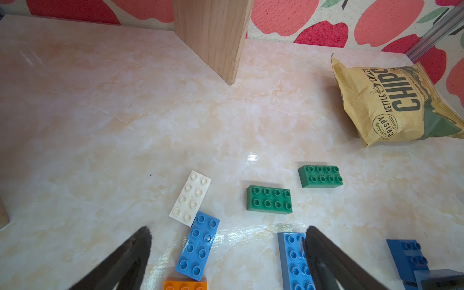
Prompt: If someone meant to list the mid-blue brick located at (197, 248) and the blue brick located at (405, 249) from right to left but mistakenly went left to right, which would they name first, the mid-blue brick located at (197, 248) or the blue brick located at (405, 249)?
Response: The mid-blue brick

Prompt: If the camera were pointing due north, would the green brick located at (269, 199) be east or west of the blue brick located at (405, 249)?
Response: West

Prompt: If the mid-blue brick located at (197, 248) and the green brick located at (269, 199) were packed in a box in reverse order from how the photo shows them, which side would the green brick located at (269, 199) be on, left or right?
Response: Left

